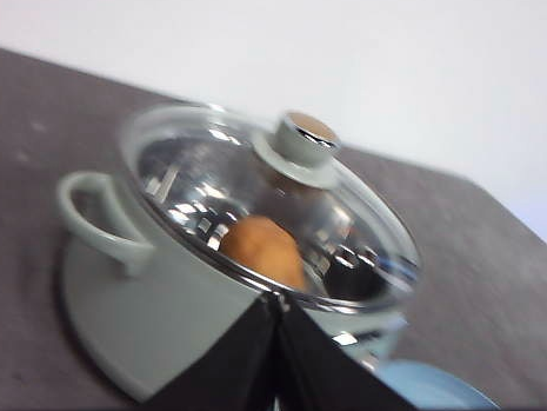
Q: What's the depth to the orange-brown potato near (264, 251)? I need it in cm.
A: 37.5cm
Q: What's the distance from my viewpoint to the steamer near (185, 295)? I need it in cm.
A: 29.5cm
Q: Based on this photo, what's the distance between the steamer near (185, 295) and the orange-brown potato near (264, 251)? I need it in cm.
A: 9.2cm
